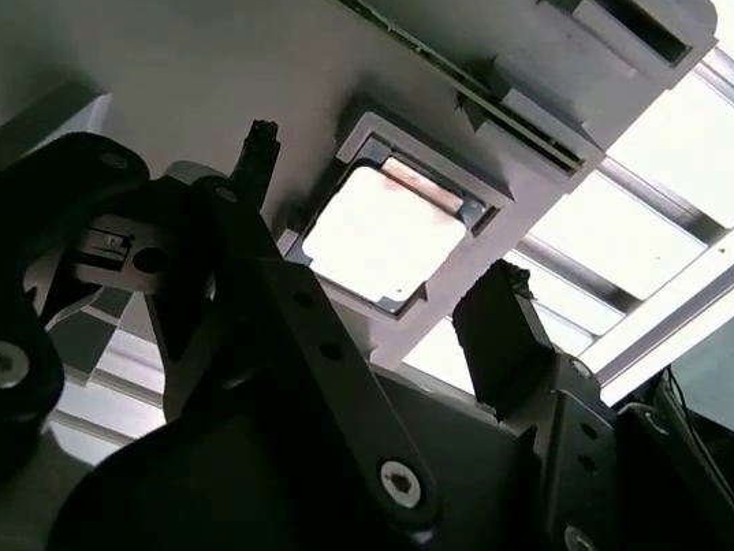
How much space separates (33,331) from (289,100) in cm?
11.8

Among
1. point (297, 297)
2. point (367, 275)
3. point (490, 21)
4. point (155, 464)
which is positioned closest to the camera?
point (155, 464)

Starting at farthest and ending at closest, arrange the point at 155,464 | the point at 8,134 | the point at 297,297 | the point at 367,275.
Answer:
the point at 367,275
the point at 8,134
the point at 297,297
the point at 155,464

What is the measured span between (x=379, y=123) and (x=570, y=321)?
0.412ft

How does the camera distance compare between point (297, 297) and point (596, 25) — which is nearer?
point (297, 297)

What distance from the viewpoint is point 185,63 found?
0.514 ft

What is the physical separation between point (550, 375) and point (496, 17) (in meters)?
0.100

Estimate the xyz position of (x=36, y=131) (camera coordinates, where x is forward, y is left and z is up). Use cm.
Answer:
(13.4, 8.5, 3.7)

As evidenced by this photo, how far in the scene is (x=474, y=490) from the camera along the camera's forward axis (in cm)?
7.5

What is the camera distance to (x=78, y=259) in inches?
3.60

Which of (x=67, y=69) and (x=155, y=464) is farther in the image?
(x=67, y=69)

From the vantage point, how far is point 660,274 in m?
0.214

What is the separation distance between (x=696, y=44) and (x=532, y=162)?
0.047 m

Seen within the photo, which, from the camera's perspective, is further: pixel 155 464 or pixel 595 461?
pixel 595 461

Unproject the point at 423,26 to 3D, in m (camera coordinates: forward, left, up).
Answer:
(0.151, -0.016, 0.070)

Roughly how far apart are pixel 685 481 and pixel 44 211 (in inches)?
4.43

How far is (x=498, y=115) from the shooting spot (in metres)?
0.138

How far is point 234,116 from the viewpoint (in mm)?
167

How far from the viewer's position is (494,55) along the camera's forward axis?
15.7 cm

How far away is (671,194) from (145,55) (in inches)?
7.13

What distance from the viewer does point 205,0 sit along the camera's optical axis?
0.147m

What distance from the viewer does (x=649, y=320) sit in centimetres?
22.8

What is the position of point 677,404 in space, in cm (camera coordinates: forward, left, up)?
(116.9, -64.9, -26.8)
